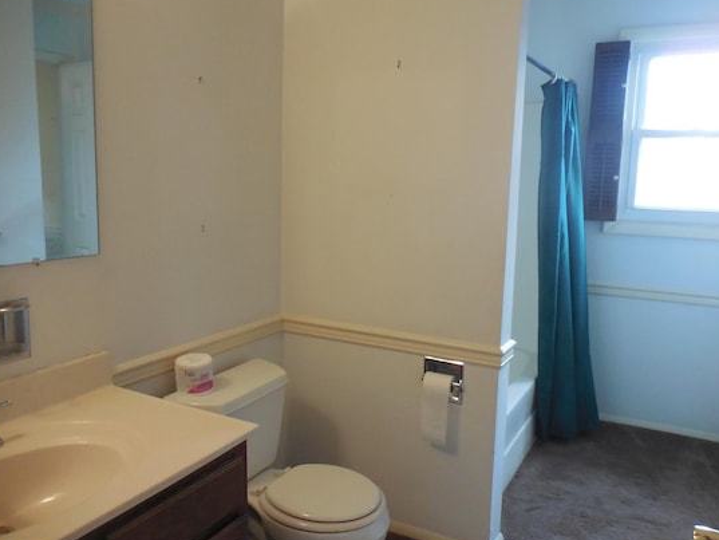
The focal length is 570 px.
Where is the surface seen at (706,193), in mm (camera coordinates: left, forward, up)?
(-1926, 3107, 424)

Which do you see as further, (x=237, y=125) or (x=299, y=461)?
(x=299, y=461)

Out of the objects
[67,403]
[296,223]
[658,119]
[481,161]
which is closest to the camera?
[67,403]

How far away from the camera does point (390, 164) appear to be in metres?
2.15

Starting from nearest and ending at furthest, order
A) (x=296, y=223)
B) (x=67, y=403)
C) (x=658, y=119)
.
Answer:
(x=67, y=403)
(x=296, y=223)
(x=658, y=119)

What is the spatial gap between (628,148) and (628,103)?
248mm

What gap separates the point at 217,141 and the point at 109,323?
0.71 metres

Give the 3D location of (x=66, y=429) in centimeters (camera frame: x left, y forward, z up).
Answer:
(71, 140, -38)

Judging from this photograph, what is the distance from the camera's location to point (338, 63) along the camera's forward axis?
7.20 ft

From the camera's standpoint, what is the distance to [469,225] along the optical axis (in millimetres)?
2045

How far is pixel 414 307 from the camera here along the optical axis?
7.17 feet

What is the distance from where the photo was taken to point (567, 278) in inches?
119

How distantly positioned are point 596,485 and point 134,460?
7.39 feet

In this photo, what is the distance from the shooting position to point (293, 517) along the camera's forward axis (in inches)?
68.0

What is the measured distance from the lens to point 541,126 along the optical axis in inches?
117

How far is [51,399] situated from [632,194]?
10.1ft

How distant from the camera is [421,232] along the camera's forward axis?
2133 millimetres

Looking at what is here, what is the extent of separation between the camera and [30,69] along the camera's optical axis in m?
1.40

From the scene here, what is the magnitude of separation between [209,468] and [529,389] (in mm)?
2107

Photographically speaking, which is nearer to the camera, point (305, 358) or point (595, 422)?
point (305, 358)

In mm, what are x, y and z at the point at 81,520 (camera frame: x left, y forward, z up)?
(497, 1036, -447)

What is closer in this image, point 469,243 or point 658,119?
point 469,243

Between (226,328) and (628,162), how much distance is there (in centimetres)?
248
